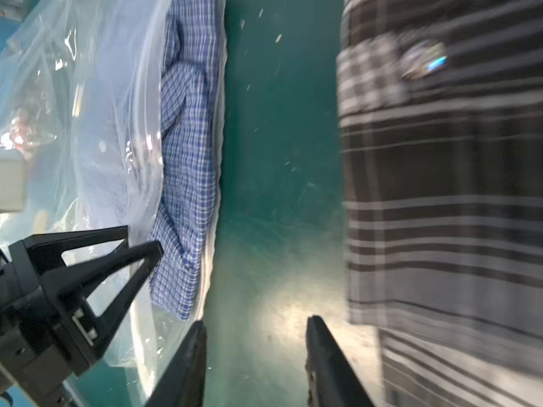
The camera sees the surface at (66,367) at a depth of 6.4 in.
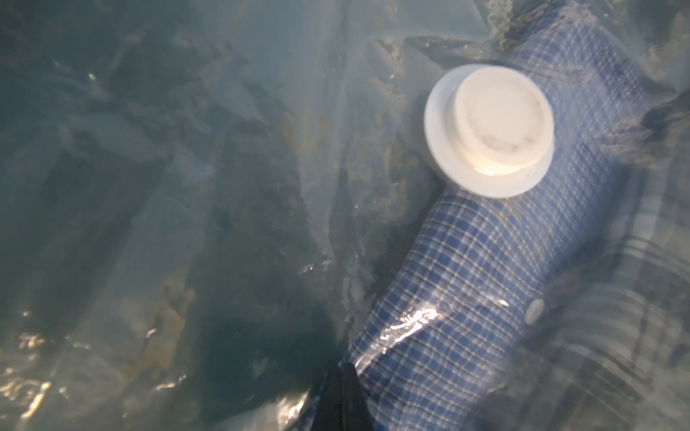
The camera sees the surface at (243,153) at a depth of 3.1 in.
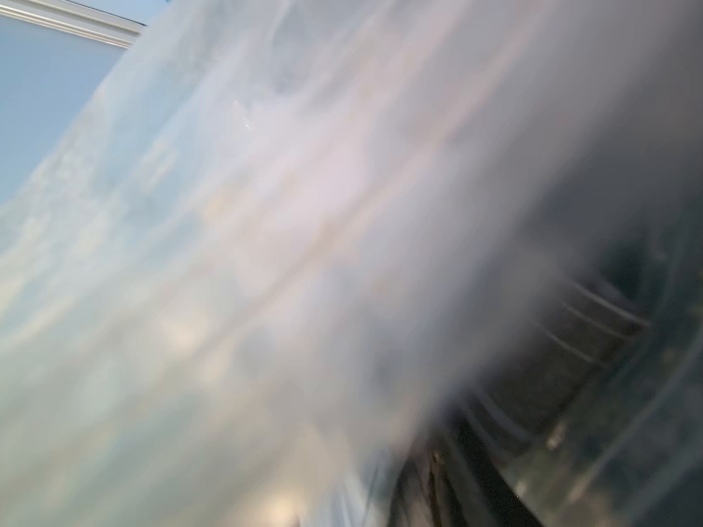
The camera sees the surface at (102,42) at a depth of 18.6 in.
